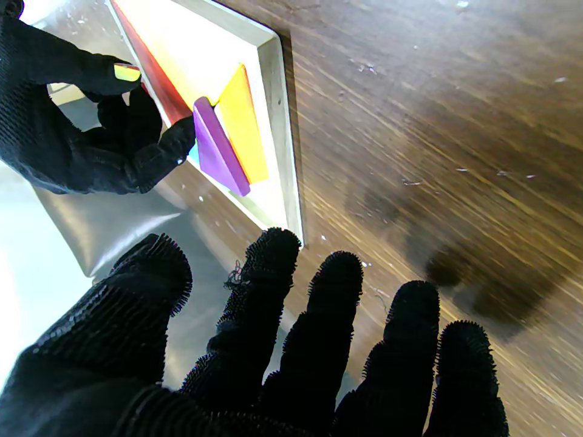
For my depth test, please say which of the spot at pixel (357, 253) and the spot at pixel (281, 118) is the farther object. spot at pixel (357, 253)
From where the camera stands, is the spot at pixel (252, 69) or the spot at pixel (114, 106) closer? spot at pixel (252, 69)
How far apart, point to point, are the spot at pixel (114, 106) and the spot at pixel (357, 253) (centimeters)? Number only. 19.6
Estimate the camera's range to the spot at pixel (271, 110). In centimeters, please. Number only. 14.5
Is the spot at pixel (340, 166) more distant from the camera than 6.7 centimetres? yes
